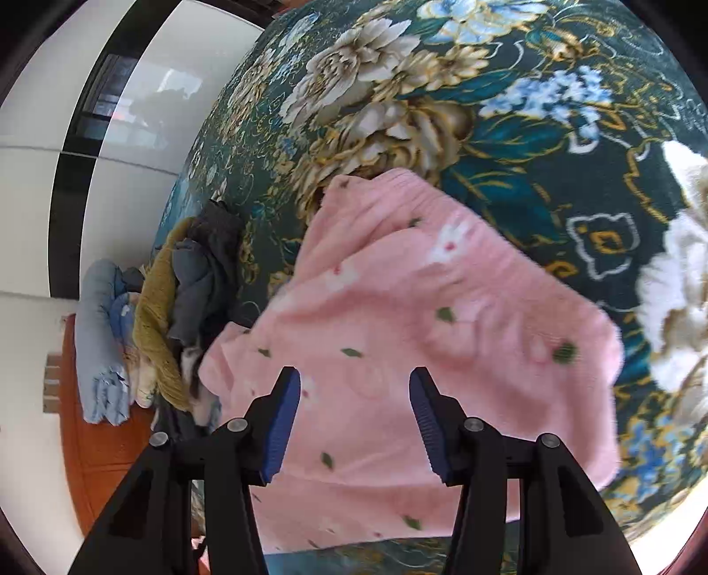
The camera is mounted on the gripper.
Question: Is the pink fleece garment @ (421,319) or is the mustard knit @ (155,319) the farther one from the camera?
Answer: the mustard knit

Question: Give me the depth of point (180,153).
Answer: 116.0cm

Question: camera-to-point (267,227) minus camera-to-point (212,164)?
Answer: -27.5cm

